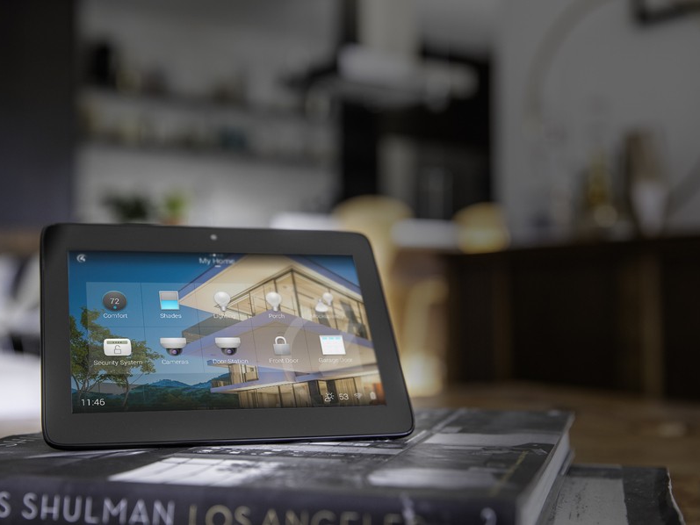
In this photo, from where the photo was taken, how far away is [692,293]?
5.59 ft

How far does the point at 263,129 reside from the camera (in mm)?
6682

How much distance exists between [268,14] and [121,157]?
1710mm

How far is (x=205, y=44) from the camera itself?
6411 millimetres

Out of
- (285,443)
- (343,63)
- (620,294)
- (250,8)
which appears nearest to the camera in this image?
(285,443)

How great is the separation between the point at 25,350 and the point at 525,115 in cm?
248

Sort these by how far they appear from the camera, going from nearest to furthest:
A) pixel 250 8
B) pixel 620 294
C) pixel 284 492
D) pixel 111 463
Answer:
pixel 284 492 → pixel 111 463 → pixel 620 294 → pixel 250 8

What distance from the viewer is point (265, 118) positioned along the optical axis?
6.64m

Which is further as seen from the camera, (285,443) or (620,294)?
(620,294)

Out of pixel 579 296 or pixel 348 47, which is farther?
pixel 348 47

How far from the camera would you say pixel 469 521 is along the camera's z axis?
293 millimetres

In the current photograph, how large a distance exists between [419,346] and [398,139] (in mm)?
3289

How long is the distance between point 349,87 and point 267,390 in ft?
16.6

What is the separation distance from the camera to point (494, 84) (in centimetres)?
815

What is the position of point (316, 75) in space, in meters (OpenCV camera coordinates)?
(-0.23, -1.26, 5.27)

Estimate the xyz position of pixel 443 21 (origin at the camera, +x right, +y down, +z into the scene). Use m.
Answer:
(0.86, -2.21, 7.17)

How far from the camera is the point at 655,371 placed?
1776 millimetres

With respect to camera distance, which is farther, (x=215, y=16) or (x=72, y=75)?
(x=215, y=16)

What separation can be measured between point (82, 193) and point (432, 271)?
273cm

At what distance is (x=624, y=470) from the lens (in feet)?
1.60

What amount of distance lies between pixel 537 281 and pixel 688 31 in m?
0.88

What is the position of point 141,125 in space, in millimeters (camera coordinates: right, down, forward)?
(-1604, -1059, 5984)

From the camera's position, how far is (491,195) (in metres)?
8.28
